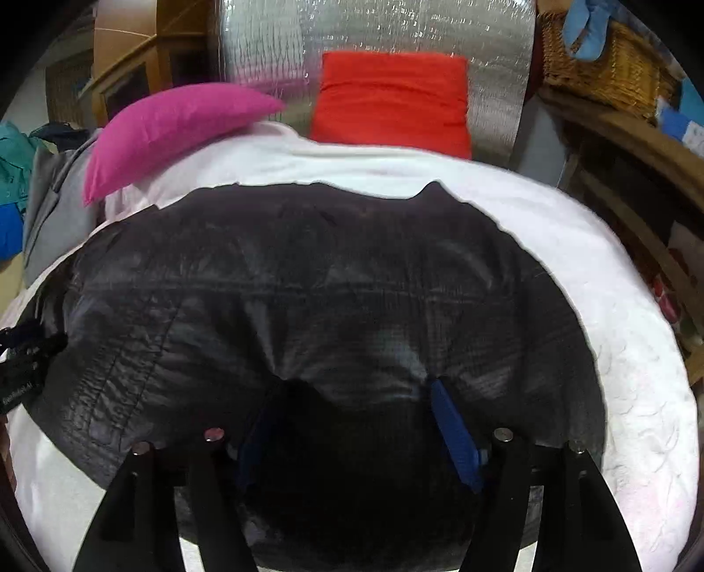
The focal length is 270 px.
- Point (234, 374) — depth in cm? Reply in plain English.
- It's about 11.8 centimeters away.
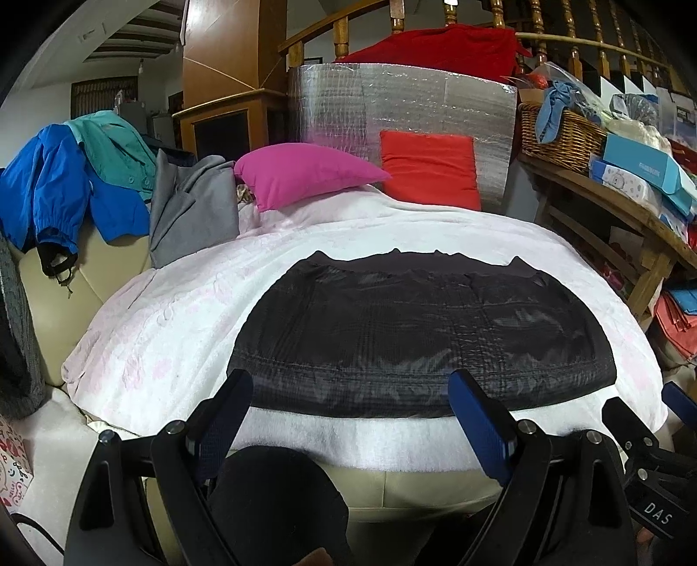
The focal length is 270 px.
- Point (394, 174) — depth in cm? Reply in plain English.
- It's about 94.8 centimeters away.
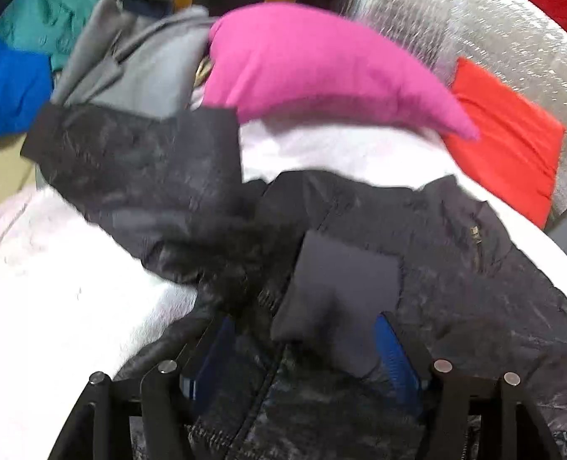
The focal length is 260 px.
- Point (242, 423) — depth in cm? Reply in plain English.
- It's about 11.9 centimeters away.
